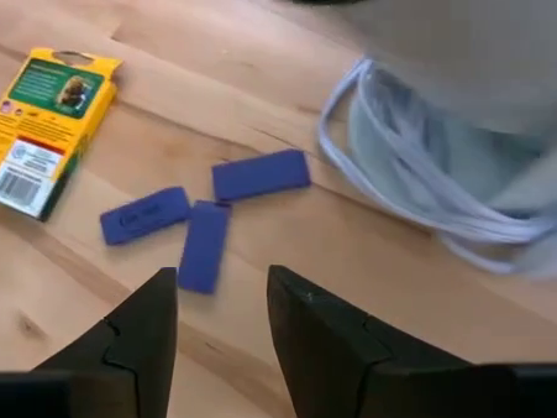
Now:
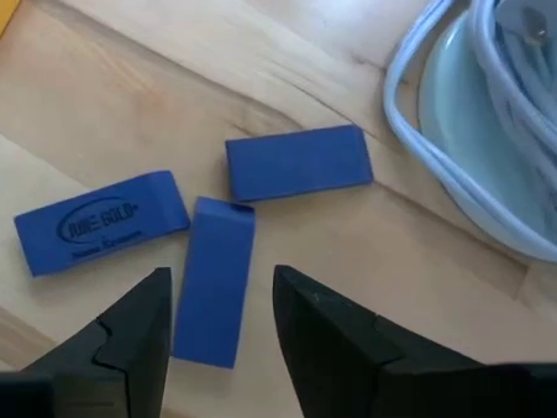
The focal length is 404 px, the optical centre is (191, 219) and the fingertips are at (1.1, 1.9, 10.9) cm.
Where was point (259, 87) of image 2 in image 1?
[236, 133]
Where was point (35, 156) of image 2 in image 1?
[111, 184]
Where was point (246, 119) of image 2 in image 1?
[228, 153]
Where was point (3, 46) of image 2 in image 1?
[98, 130]
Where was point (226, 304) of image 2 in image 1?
[210, 259]
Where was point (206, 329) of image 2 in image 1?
[197, 273]
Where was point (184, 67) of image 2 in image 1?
[191, 128]
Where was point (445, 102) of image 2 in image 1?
[351, 130]
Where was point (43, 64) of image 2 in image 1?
[118, 137]
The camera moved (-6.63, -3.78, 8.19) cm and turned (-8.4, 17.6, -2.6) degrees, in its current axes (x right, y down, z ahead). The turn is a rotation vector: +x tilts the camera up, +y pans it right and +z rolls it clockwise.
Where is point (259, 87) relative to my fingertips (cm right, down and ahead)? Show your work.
Same point in image 1: (236, 133)
Lens distortion: small
With the camera's turn undone = (236, 133) rotated by (8.4, -17.6, 2.6) degrees = (115, 66)
Parallax in x = 115 - 259 = -144 px
Pixels from centre = 115 - 191 = -76 px
Depth = (focal length × move right - pixels from centre × move ahead) / parallax = (404 × (-6.63) - (-76) × 8.19) / (-144) = (-2678.52 - (-622.44)) / (-144) = -2056.08 / (-144) = 14.3 cm
Right of the camera = (x - centre x) × depth / focal length = (259 - 191) × 14.3 / 404 = 2.4 cm
Down from the camera = (y - centre y) × depth / focal length = (87 - 219) × 14.3 / 404 = -4.7 cm
Offset = (right, down, depth) - fingertips = (2.4, -4.7, 14.3) - (1.1, 1.9, 10.9) = (1.3, -6.6, 3.4) cm
If I closed now, would that point be between the fingertips? no
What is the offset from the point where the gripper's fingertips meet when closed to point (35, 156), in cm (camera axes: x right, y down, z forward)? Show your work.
Same point in image 1: (111, 184)
Lens distortion: small
With the camera's turn undone = (111, 184) rotated by (8.4, -17.6, 2.6) degrees = (-32, 107)
Parallax in x = -32 - 35 = -67 px
Pixels from centre = -32 - 191 = -223 px
Depth = (focal length × move right - pixels from centre × move ahead) / parallax = (404 × (-6.63) - (-223) × 8.19) / (-67) = (-2678.52 - (-1826.37)) / (-67) = -852.15 / (-67) = 12.7 cm
Right of the camera = (x - centre x) × depth / focal length = (35 - 191) × 12.7 / 404 = -4.9 cm
Down from the camera = (y - centre y) × depth / focal length = (156 - 219) × 12.7 / 404 = -2.0 cm
Offset = (right, down, depth) - fingertips = (-4.9, -2.0, 12.7) - (1.1, 1.9, 10.9) = (-6.0, -3.9, 1.8) cm
If I closed now, would that point be between the fingertips? no
